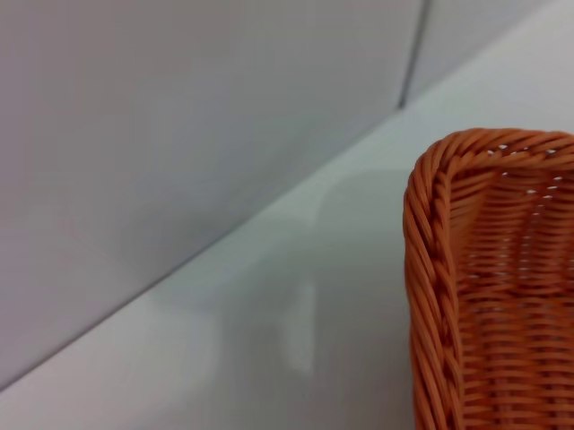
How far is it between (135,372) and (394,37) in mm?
221

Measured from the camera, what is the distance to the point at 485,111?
0.342 meters

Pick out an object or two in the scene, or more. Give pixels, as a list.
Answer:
- basket (466, 296)

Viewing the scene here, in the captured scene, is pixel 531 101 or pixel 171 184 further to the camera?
pixel 531 101

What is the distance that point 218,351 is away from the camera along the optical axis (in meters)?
0.290

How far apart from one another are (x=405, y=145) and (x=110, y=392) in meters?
0.218

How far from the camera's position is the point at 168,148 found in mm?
225

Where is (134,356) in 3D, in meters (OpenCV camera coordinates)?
(-0.078, 0.075, 0.293)

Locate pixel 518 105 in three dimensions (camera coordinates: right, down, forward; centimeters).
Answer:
(14.8, -7.0, 34.4)

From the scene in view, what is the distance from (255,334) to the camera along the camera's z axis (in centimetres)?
29.3

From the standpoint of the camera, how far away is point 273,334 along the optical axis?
292 millimetres

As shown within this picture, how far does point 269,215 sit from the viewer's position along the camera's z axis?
324 mm

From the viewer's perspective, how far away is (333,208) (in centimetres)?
32.0

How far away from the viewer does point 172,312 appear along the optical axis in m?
0.301

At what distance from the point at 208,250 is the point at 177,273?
0.072 feet

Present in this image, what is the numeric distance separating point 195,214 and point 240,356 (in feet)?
0.257

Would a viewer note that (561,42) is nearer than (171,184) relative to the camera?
No
